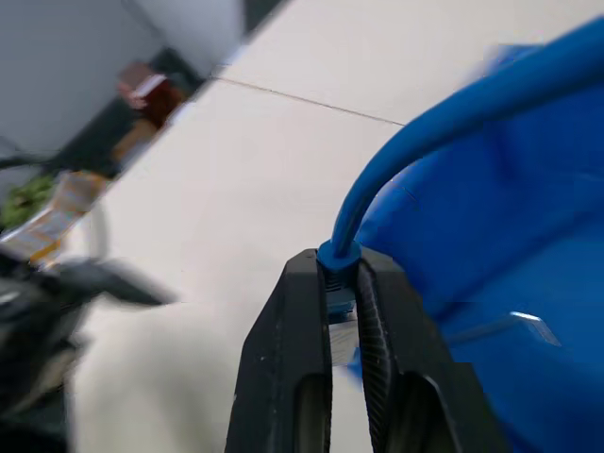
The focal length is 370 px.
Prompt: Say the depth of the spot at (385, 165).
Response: 6.5 centimetres.

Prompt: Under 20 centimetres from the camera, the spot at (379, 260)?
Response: Yes.

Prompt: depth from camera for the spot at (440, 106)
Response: 5.6 centimetres.

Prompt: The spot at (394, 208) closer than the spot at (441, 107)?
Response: No.

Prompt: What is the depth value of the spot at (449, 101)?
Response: 5.5 centimetres.

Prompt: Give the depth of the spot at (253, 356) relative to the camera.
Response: 6.5 centimetres.

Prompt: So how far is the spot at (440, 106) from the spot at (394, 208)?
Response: 10.8 centimetres.

